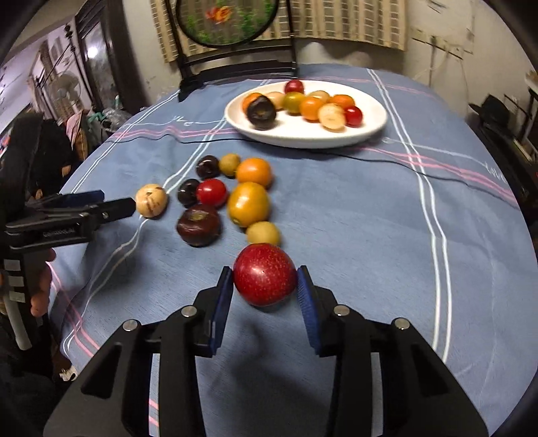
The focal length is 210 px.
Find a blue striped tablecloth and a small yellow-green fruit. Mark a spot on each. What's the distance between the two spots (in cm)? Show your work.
Blue striped tablecloth: pixel (370, 219), depth: about 17.2 cm
Small yellow-green fruit: pixel (263, 233), depth: about 15.9 cm
Gap in the image plane: about 9.8 cm
Depth gap = 17.2 - 15.9 = 1.3 cm
Distance = sqrt(gap in the image plane^2 + depth gap^2) = sqrt(9.8^2 + 1.3^2) = 9.9 cm
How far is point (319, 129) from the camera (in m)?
0.273
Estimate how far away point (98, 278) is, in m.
0.164
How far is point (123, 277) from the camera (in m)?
0.166
